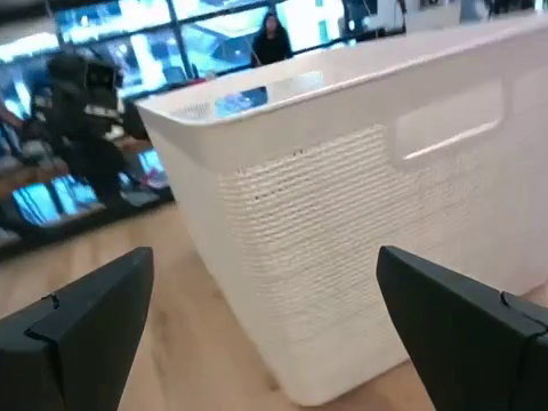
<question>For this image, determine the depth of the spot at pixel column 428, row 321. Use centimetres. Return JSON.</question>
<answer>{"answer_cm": 8.7}</answer>
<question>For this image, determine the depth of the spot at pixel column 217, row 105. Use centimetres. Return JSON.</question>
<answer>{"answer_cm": 49.6}</answer>
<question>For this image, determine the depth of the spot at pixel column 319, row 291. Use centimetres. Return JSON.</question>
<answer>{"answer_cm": 23.2}</answer>
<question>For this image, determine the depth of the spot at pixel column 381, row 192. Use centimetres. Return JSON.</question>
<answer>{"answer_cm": 22.6}</answer>
